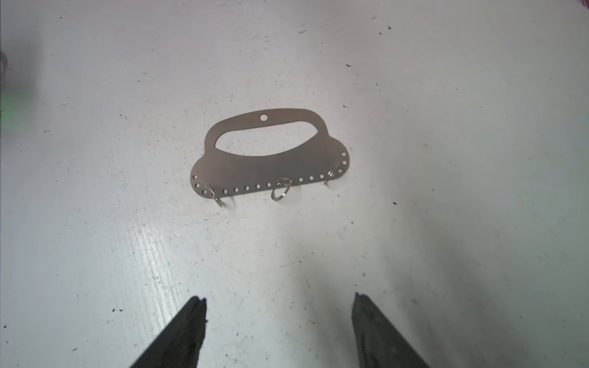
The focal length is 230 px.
If I'm looking through this camera, how far away is the spot at (314, 17) in inches? -> 12
If I'm looking through this camera, how far away is the spot at (198, 243) in inches? -> 8
If I'm looking through this camera, how far away is the spot at (145, 59) in inches? -> 10
